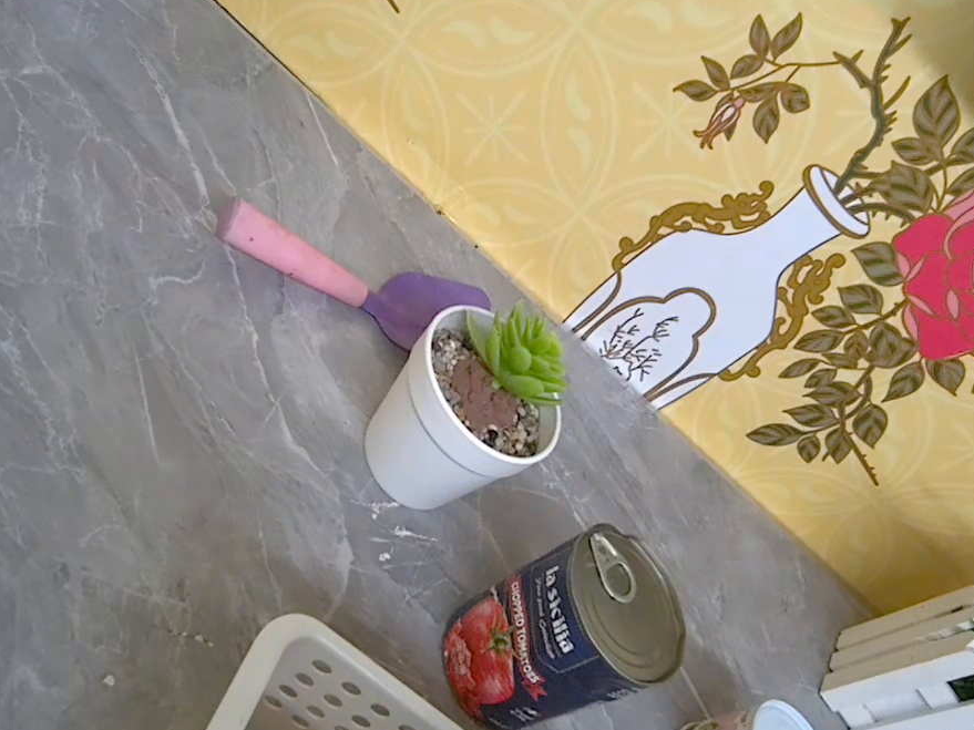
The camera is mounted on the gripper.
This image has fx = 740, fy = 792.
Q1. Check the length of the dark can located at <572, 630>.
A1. about 12.3 cm

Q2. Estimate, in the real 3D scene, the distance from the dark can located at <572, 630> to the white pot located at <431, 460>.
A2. about 11.4 cm

